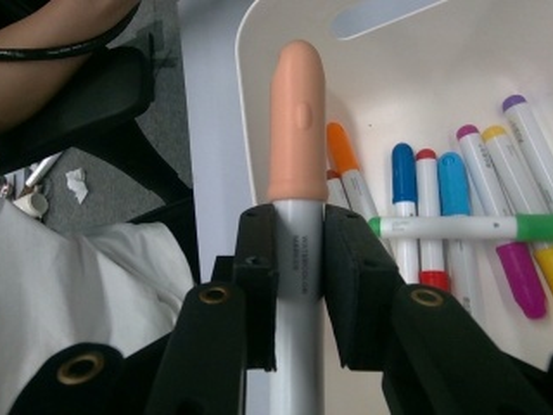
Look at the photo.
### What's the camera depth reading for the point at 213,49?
39.2 cm.

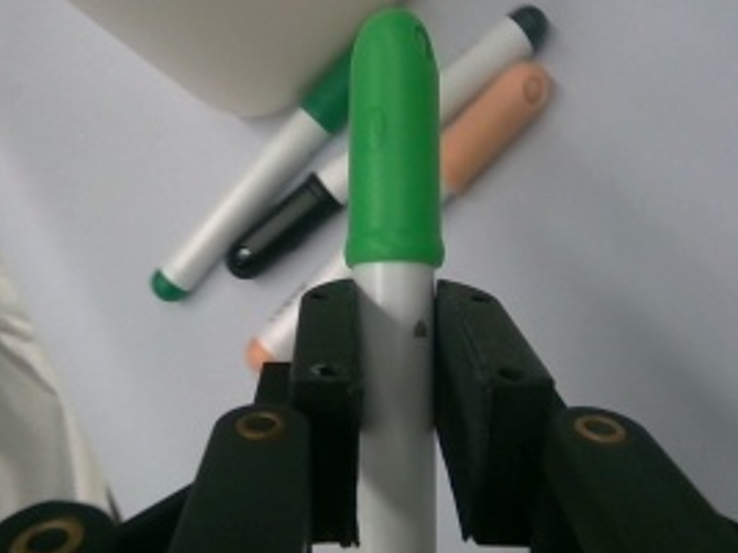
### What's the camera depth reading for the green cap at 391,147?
9.9 cm.

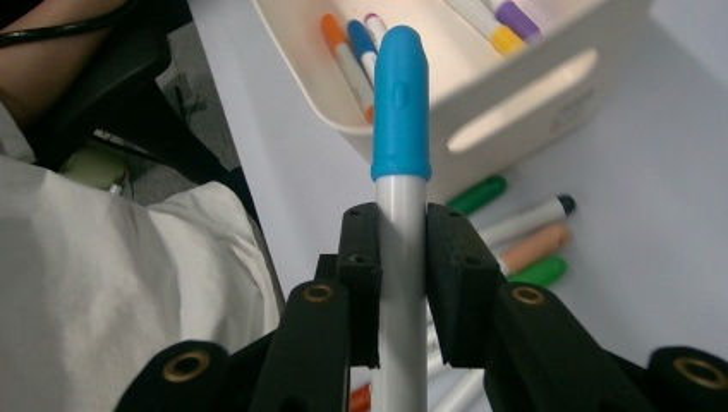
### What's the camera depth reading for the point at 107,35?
44.4 cm.

